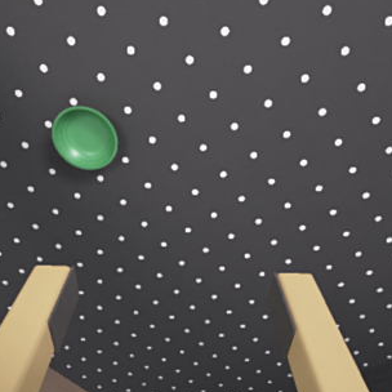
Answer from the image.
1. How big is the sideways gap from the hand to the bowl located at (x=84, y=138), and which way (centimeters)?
12.4 centimeters to the left.
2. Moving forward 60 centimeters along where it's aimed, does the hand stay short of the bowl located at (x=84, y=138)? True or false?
False.
